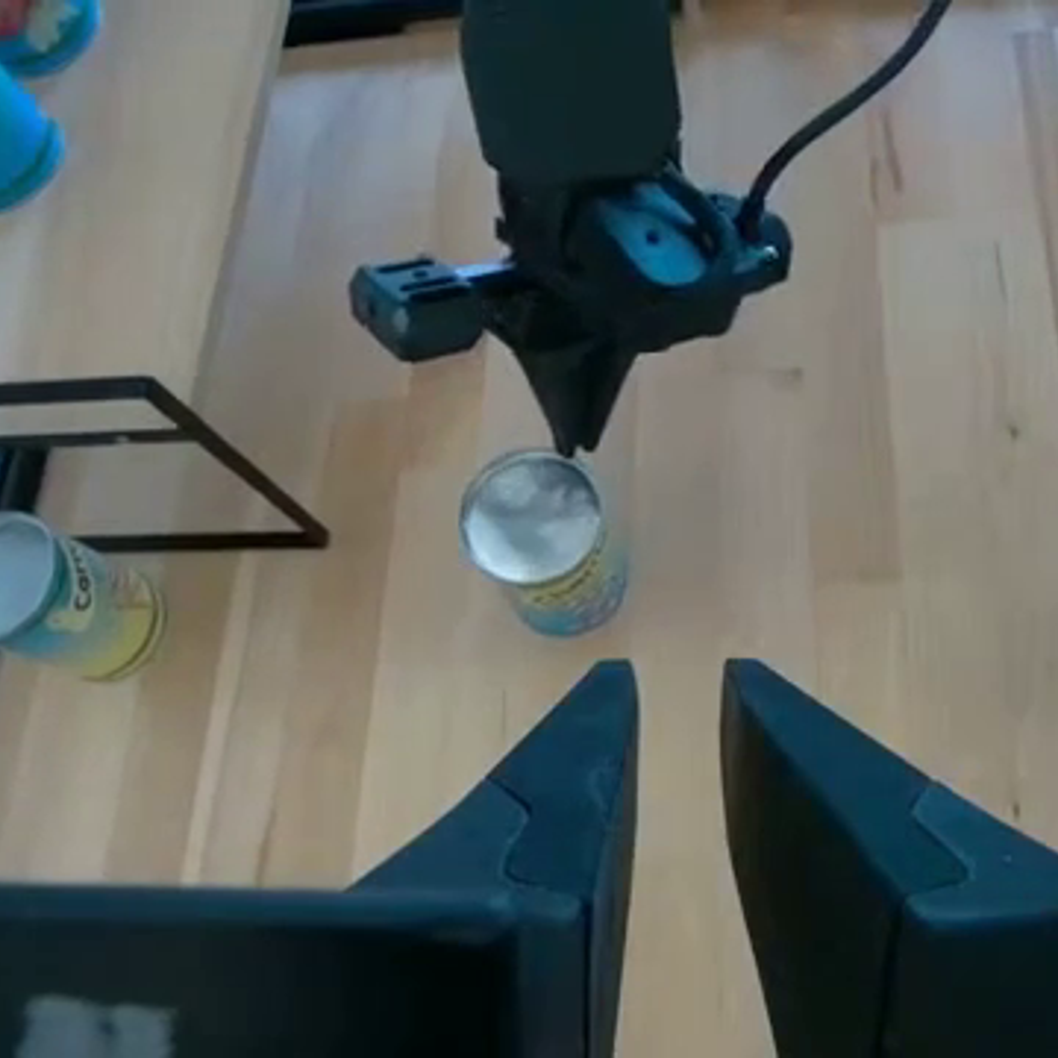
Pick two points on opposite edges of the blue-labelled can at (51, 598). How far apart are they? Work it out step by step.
True size ≈ 6.1 cm
Edge pixels: (34, 655), (69, 540)
Apparent size = sqrt((69 - 34)^2 + (655 - 540)^2) = 120 px
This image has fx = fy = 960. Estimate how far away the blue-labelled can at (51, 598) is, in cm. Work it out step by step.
Distance = focal length * true size / apparent size = 960 * 6.1 / 120 = 48.8 cm
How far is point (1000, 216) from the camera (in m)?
0.562
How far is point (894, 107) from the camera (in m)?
0.602
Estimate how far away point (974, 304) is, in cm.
54.4
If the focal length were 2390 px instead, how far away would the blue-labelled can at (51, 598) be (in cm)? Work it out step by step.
Distance = focal length * true size / apparent size = 2390 * 6.1 / 120 = 121.5 cm
